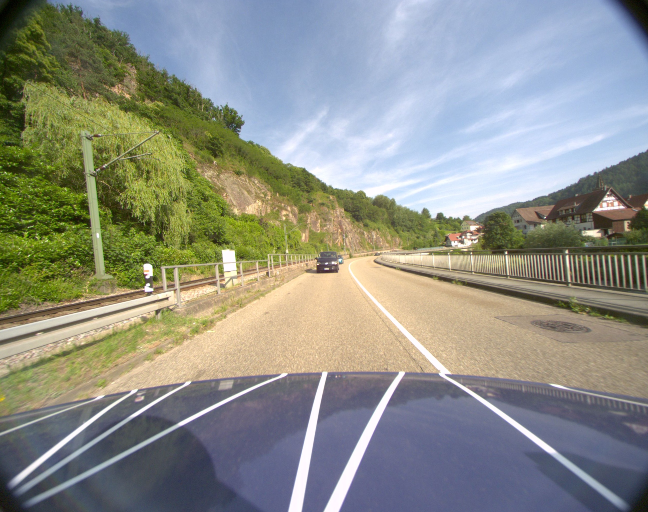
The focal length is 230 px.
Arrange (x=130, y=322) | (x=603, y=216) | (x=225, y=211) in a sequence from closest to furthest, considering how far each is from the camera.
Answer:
(x=130, y=322)
(x=225, y=211)
(x=603, y=216)

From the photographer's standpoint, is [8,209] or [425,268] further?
[425,268]

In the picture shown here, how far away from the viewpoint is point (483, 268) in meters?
10.9

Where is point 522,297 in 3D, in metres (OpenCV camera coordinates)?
(5.87, 1.16, 6.79)

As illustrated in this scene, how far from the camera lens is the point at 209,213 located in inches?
1141

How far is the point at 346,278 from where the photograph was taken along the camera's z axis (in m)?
15.4

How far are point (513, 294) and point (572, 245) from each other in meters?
46.0

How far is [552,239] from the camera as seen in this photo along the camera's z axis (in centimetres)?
3767

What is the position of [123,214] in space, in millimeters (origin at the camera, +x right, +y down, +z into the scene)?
(-15725, -3432, 17701)

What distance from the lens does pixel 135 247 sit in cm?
1279

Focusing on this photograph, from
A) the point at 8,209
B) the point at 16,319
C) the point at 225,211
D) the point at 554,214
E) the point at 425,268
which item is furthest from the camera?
the point at 554,214

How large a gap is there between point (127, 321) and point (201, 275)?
15.2m

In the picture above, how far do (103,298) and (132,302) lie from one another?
2.40 m

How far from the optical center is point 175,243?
18.7m

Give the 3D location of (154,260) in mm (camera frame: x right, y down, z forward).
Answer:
(-9825, 110, 13087)

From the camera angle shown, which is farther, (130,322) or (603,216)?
(603,216)

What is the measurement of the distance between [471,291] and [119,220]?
80.0 feet

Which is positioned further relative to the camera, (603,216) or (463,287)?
(603,216)

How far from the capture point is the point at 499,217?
68871mm

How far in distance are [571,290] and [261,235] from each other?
1624 inches

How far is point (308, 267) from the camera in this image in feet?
90.9

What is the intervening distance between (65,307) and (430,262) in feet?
64.8

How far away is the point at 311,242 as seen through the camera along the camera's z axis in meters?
69.0
